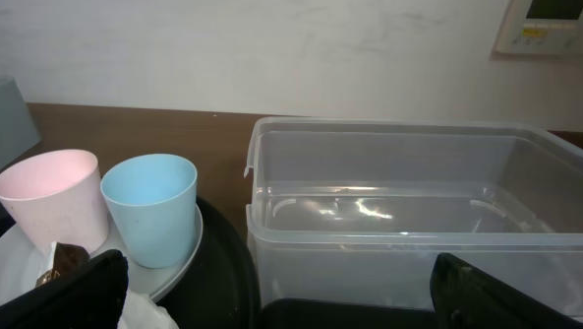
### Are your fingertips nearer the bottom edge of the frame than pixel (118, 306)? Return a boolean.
false

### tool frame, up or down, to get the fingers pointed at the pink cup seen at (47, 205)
down

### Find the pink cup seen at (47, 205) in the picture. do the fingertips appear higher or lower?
lower

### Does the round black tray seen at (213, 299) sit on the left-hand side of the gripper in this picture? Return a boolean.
true

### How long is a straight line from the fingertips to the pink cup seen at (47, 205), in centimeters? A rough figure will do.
24cm

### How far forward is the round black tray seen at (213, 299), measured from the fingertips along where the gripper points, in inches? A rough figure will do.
5in

